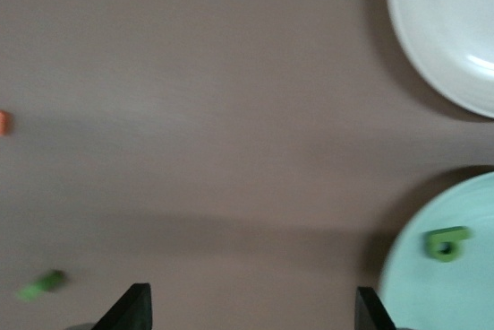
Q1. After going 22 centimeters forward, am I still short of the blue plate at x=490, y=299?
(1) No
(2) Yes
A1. (1)

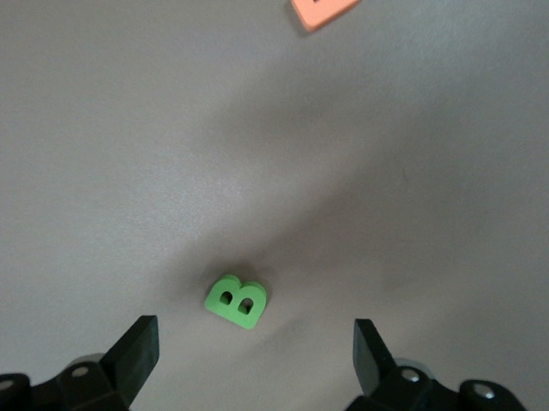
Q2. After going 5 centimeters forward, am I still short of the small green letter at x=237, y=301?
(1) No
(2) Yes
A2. (1)

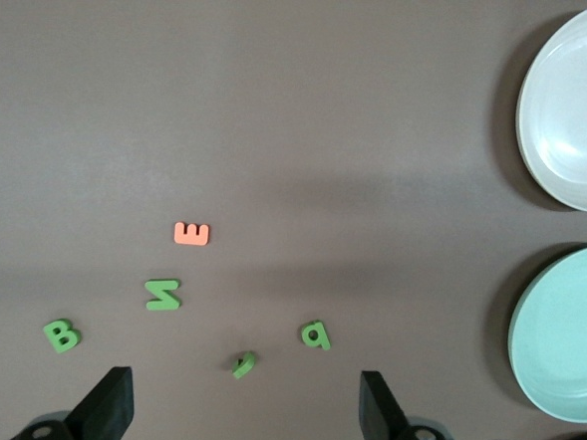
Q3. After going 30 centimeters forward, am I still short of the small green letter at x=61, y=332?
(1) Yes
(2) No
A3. (2)

